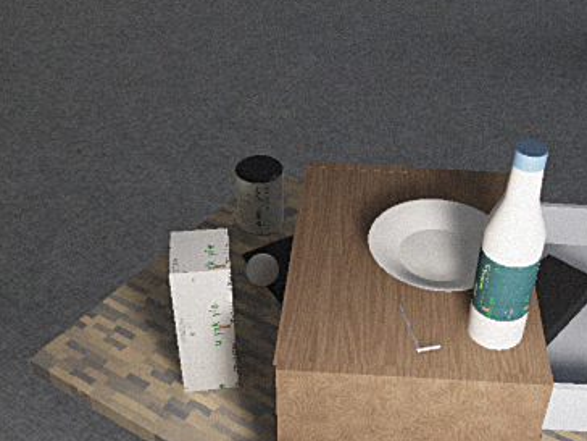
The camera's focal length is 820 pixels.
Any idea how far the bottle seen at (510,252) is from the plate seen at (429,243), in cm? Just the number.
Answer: 21
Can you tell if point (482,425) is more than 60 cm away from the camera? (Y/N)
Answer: Y
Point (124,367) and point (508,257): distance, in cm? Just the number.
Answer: 57
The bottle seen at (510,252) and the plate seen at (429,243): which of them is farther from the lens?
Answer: plate
